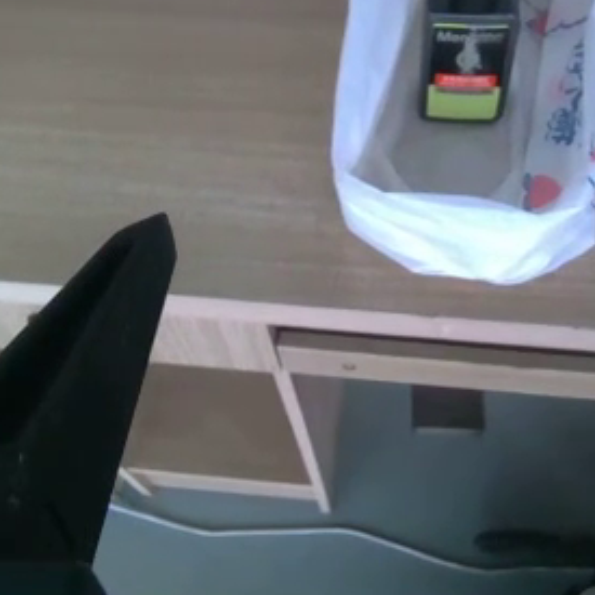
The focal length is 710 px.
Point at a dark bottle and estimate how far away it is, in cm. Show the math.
Location: (472, 3)
Edges: (424, 28), (515, 33)
Apparent size = sqrt((515 - 424)^2 + (33 - 28)^2) = 91 px
Physical size: about 5.8 cm
Distance = focal length * physical size / apparent size = 710 * 5.8 / 91 = 45.3 cm
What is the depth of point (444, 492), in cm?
106.2
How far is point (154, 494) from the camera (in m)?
1.059
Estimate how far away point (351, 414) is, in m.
1.124
